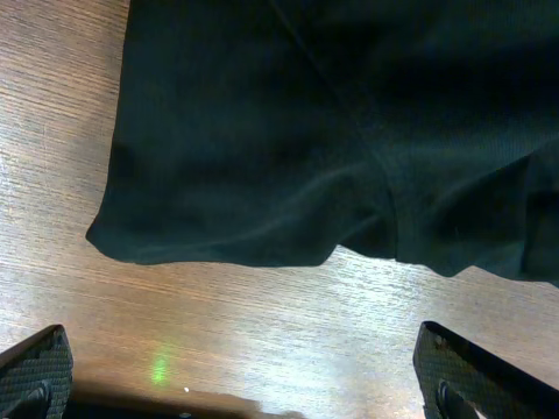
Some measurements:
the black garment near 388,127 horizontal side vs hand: right
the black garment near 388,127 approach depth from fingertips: 4.7 centimeters
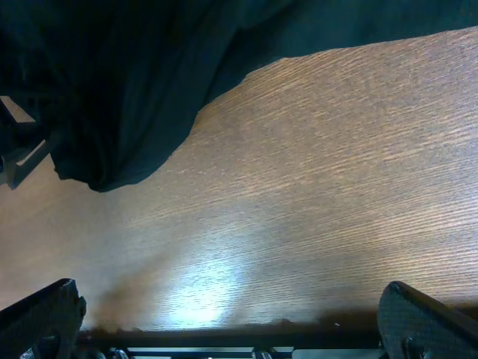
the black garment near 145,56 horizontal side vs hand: left
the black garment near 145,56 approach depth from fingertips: 24.0 centimeters
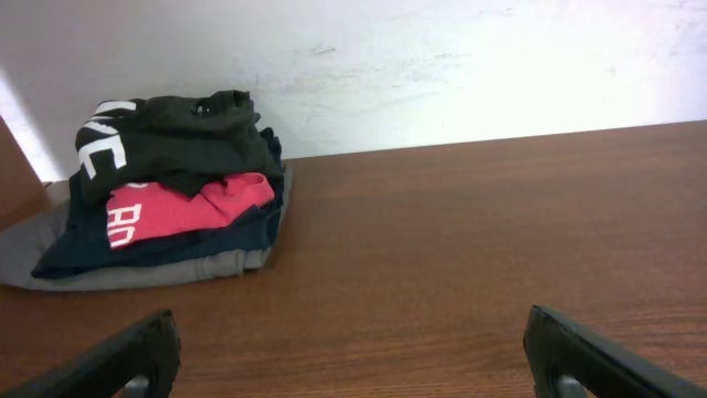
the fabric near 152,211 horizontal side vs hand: left
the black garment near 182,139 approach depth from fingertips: 30.1 centimeters
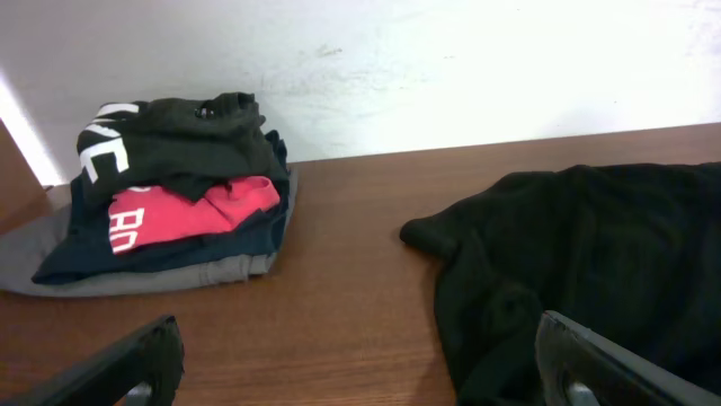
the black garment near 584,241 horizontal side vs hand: right
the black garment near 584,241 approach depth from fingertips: 22.9 centimeters
